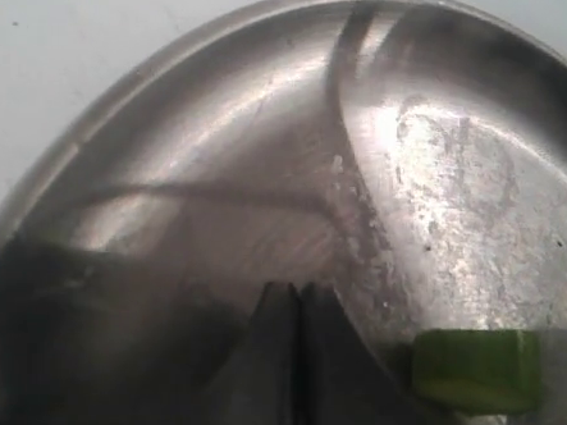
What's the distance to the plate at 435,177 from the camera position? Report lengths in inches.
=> Approximately 6.1 in.
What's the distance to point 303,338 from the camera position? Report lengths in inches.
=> Approximately 3.8 in.
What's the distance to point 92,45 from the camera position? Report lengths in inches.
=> Approximately 4.5 in.
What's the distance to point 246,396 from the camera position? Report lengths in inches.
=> Approximately 3.2 in.
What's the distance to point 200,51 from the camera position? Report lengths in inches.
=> Approximately 5.0 in.
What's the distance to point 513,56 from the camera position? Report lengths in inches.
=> Approximately 6.8 in.
